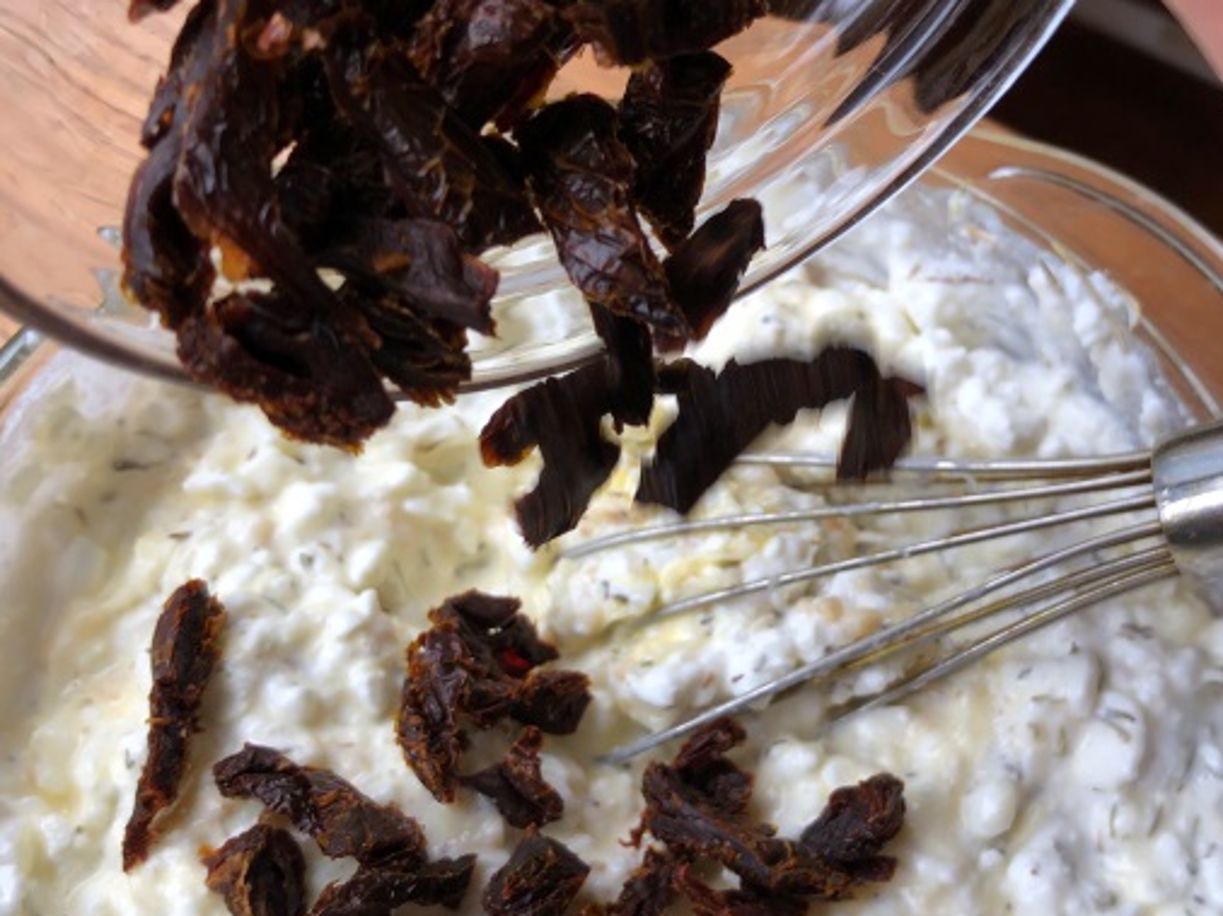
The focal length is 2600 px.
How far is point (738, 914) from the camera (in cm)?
37.9
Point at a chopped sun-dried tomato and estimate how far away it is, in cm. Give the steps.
Location: (172, 706)
Edges: (134, 868), (201, 581)
Span in pixels = sqrt((201 - 134)^2 + (868 - 581)^2) = 295 px
True span: about 4.4 cm
Depth = focal length * true span / span in pixels = 2600 * 4.4 / 295 = 38.8 cm
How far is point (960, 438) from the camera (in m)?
0.430
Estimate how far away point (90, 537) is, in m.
0.415
